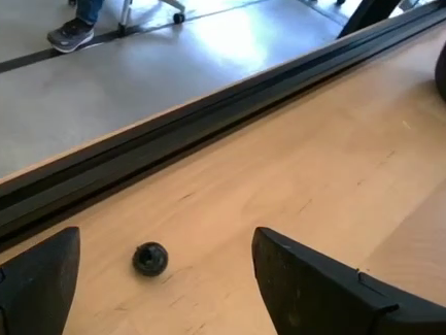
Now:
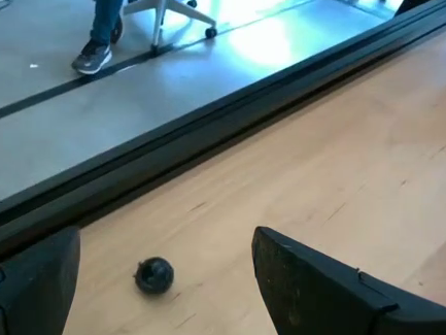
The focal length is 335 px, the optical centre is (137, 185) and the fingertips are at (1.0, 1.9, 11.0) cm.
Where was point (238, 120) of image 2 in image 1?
[221, 118]
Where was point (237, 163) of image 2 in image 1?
[219, 159]
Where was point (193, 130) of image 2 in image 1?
[184, 126]
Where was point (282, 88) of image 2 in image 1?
[264, 91]
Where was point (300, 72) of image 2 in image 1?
[278, 77]
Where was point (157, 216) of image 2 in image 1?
[148, 205]
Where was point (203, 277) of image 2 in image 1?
[192, 261]
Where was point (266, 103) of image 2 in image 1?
[247, 104]
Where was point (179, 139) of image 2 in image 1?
[172, 134]
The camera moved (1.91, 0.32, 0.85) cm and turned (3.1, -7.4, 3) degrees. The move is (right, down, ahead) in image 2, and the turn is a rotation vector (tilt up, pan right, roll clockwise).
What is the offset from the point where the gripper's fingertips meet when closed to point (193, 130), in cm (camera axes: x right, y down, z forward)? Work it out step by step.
Same point in image 1: (184, 126)
Lens distortion: small
Corrected for the turn = (184, 126) rotated by (-3.1, 7.4, -3) degrees = (226, 140)
Parallax in x = 226 - 193 = 33 px
Pixels from centre = 226 - 137 = 89 px
Depth = (focal length * move right - pixels from centre * move ahead) / parallax = (335 * 1.91 - 89 * 0.85) / 33 = (639.85 - 75.65) / 33 = 564.2 / 33 = 17.1 cm
Right of the camera = (x - centre x) * depth / focal length = (193 - 137) * 17.1 / 335 = 2.9 cm
Down from the camera = (y - centre y) * depth / focal length = (130 - 185) * 17.1 / 335 = -2.8 cm
Offset = (right, down, depth) - fingertips = (2.9, -2.8, 17.1) - (1.0, 1.9, 11.0) = (1.9, -4.7, 6.1) cm
Would closing now pinch that exact spot? no
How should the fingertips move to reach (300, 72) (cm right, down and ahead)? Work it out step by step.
Same point in image 1: (278, 77)
Lens distortion: small
Corrected for the turn = (278, 77) rotated by (-3.1, 7.4, -3) degrees = (323, 82)
Parallax in x = 323 - 300 = 23 px
Pixels from centre = 323 - 137 = 186 px
Depth = (focal length * move right - pixels from centre * move ahead) / parallax = (335 * 1.91 - 186 * 0.85) / 23 = (639.85 - 158.1) / 23 = 481.75 / 23 = 20.9 cm
Right of the camera = (x - centre x) * depth / focal length = (300 - 137) * 20.9 / 335 = 10.2 cm
Down from the camera = (y - centre y) * depth / focal length = (72 - 185) * 20.9 / 335 = -7.0 cm
Offset = (right, down, depth) - fingertips = (10.2, -7.0, 20.9) - (1.0, 1.9, 11.0) = (9.2, -8.9, 9.9) cm
Would closing now pinch that exact spot? no
